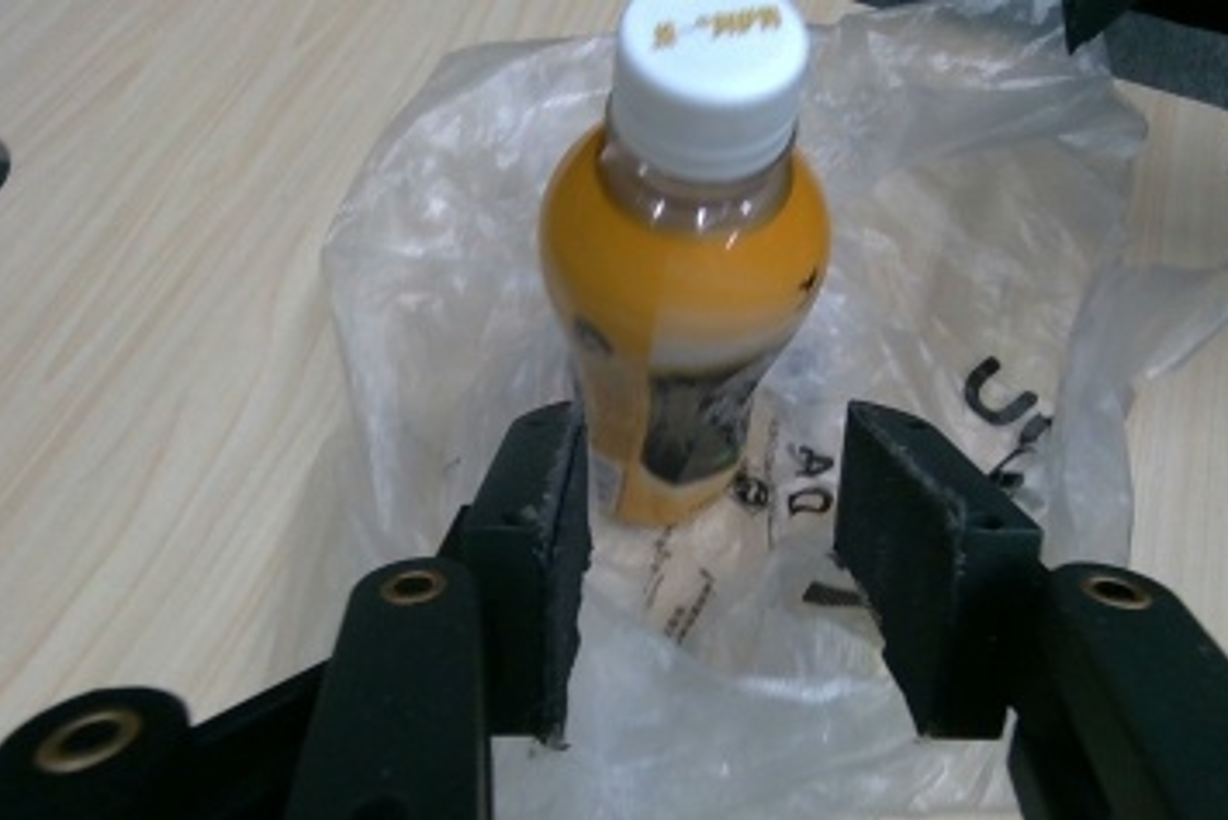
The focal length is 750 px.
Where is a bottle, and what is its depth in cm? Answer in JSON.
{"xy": [683, 219], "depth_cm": 12.9}
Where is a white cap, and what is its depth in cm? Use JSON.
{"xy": [714, 53], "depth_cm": 11.1}
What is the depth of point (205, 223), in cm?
29.1
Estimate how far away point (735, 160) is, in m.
0.119
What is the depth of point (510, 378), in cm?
22.2
